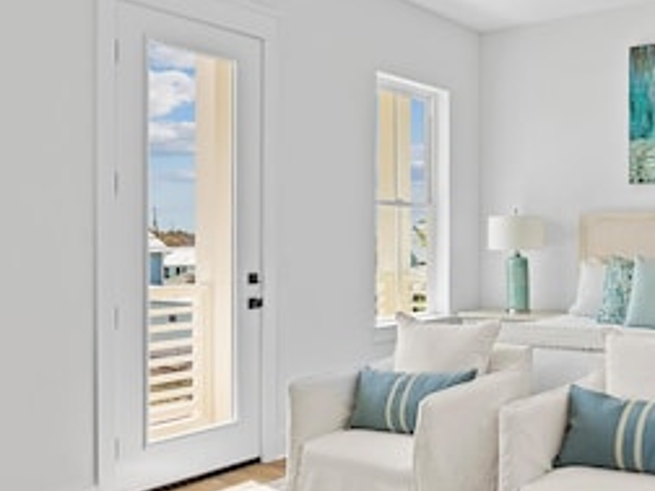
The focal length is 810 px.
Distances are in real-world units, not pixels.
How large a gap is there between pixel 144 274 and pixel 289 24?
1656mm

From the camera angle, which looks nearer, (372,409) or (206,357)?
(372,409)

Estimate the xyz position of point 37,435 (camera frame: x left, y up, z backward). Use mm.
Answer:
(1170, -788, -3587)

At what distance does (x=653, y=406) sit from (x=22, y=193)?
2599 mm

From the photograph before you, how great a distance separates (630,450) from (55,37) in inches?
112

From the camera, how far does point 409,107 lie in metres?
5.73

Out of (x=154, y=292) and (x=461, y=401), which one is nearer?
(x=461, y=401)

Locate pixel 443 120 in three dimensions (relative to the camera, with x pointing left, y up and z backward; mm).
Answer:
(-863, 911, -5897)

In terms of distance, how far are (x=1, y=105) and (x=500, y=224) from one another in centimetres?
331

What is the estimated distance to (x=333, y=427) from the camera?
11.0 feet

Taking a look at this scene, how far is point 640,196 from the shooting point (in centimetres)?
533

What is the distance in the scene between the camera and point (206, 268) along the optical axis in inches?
168

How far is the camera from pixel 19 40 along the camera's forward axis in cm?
353

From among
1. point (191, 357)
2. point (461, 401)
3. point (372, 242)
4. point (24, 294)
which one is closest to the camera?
point (461, 401)

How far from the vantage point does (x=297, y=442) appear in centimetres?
328

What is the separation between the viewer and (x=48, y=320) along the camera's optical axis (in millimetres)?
3626

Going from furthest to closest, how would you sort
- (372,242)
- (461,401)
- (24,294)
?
(372,242) → (24,294) → (461,401)

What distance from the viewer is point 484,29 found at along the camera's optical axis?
6.12 m

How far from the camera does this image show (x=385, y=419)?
3204 mm

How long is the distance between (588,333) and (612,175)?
1916mm

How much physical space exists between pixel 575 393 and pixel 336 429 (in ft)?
3.44

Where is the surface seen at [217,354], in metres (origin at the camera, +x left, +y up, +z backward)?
(0.54, -0.56, -4.31)

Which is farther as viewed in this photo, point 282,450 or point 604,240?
point 604,240
